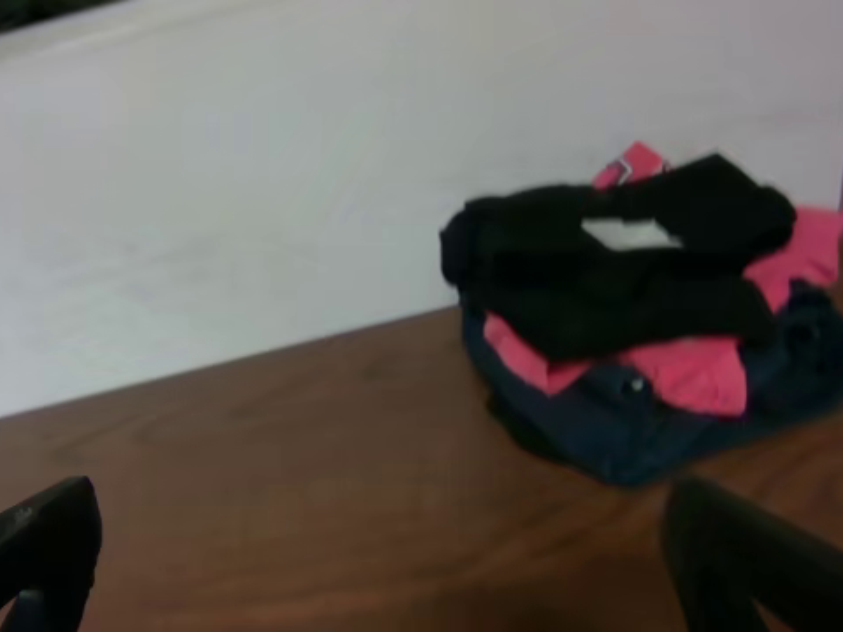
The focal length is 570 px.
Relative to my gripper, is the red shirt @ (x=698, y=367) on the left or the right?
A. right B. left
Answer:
A
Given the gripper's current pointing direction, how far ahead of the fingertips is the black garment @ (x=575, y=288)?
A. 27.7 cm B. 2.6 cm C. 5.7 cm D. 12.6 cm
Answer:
A
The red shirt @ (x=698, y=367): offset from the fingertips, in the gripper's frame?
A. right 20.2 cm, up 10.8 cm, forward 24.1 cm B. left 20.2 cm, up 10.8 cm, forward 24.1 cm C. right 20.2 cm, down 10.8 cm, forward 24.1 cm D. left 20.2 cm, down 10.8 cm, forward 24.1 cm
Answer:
C
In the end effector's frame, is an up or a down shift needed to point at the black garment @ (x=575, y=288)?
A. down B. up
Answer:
A
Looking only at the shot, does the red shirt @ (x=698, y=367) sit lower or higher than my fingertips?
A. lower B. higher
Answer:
B
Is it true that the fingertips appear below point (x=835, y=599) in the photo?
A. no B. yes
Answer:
A
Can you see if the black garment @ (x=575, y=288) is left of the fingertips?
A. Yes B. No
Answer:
B
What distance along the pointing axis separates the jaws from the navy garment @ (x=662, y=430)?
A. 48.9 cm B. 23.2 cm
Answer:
B
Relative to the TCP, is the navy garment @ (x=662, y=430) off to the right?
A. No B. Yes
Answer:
B
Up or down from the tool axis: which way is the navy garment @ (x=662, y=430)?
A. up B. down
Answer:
B
